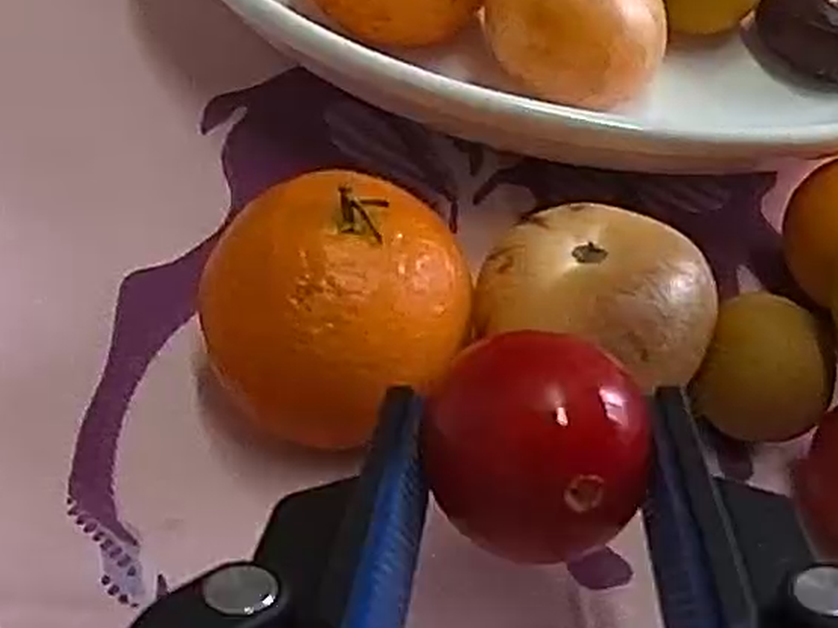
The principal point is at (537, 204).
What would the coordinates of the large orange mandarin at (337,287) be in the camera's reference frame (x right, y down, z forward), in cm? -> (-2.9, 1.5, 13.5)
